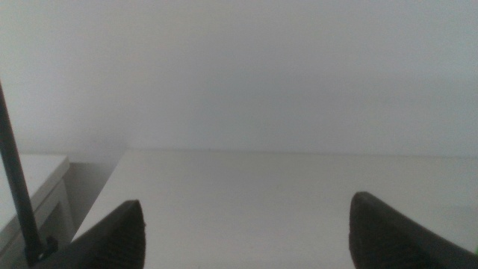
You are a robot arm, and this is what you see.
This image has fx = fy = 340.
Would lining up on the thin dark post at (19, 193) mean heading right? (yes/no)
no

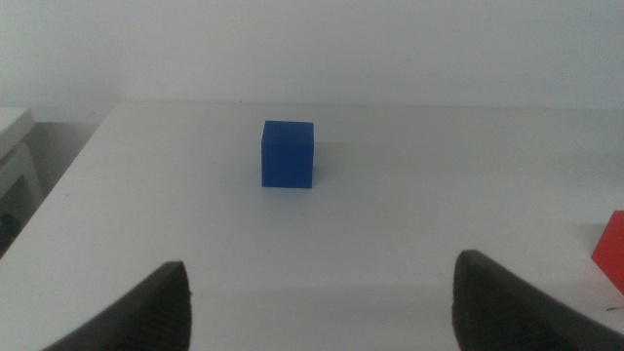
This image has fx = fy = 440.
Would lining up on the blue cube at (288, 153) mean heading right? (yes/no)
no

